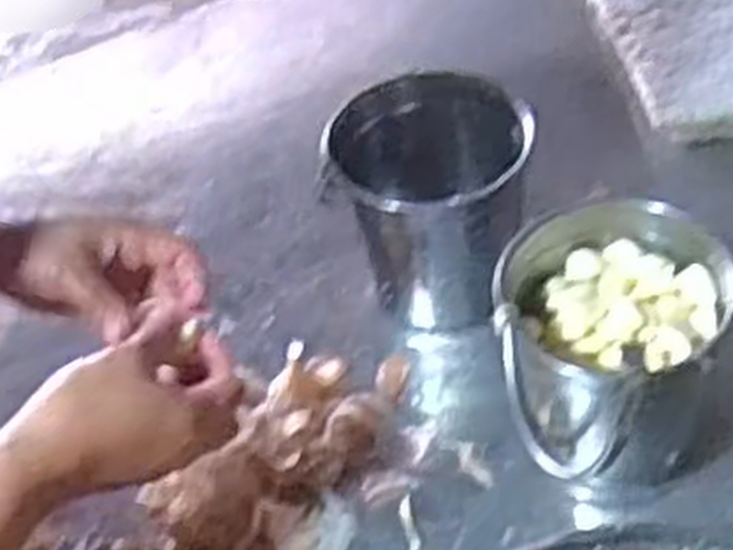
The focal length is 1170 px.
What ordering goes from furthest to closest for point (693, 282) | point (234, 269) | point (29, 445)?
point (234, 269)
point (693, 282)
point (29, 445)

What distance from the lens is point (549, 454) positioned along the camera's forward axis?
701mm

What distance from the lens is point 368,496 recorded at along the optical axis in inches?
29.05

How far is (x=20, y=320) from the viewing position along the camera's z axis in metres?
0.878

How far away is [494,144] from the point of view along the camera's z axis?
785 mm

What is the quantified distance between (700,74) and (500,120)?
0.249m

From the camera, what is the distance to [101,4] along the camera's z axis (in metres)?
2.625

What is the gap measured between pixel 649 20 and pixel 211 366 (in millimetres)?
548

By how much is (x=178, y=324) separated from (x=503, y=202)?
24.4cm

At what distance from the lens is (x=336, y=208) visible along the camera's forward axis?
79.4 centimetres

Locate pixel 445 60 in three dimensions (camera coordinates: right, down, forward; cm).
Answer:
(6.8, -18.6, 100.8)

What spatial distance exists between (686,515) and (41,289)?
39.6 cm

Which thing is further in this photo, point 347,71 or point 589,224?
point 347,71

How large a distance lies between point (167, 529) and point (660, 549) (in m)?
0.308

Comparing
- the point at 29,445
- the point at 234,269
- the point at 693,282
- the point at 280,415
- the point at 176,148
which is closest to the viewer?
the point at 29,445

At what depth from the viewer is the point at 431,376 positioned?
0.811m

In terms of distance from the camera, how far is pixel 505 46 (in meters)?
1.007

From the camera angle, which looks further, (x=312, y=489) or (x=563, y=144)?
(x=563, y=144)

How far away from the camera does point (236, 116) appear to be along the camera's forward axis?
100.8cm

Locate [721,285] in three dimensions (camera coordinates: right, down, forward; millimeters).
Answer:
(203, 6, 657)

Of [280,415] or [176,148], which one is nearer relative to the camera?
[280,415]

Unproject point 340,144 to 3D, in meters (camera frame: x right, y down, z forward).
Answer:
(-0.017, -0.086, 0.784)

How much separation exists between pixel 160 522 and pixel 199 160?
1.112 ft
